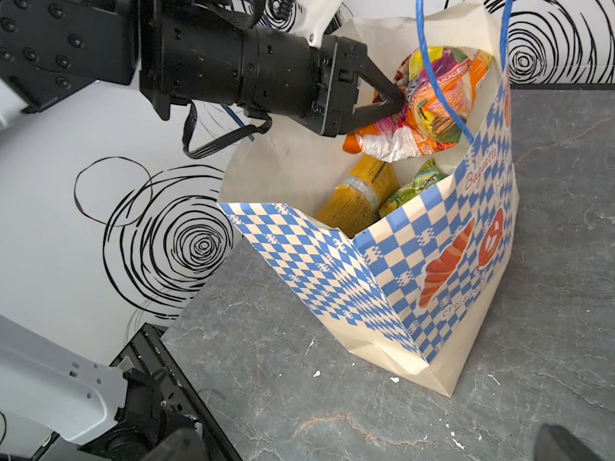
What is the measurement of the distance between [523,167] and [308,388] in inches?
16.93

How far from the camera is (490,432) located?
0.32 metres

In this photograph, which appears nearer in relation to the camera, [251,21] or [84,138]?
[251,21]

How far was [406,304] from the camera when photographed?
0.819 ft

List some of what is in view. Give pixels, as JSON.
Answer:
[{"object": "pink-and-orange snack packet", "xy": [437, 98]}]

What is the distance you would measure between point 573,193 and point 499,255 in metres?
0.20

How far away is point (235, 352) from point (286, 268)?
0.31m

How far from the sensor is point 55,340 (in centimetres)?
71.7

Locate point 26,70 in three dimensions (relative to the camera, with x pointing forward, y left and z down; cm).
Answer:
(22.8, 15.1, -8.2)

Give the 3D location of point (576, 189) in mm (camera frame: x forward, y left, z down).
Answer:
(416, -357, -52)

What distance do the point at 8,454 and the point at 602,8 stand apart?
3.894 feet

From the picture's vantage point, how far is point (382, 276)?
225 millimetres

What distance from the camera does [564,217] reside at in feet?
1.33

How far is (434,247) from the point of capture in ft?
0.74

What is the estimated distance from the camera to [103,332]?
2.491 feet

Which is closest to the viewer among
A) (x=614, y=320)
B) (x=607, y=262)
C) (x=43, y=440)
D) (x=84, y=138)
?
(x=614, y=320)

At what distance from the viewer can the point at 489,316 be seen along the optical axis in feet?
1.28

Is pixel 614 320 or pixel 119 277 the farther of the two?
pixel 119 277
